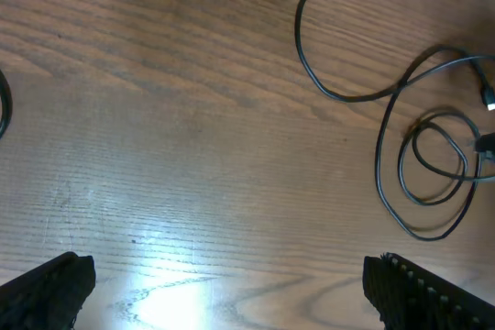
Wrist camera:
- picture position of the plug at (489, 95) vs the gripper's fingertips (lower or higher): higher
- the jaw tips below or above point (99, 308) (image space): above
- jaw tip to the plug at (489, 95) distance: 42.2 cm
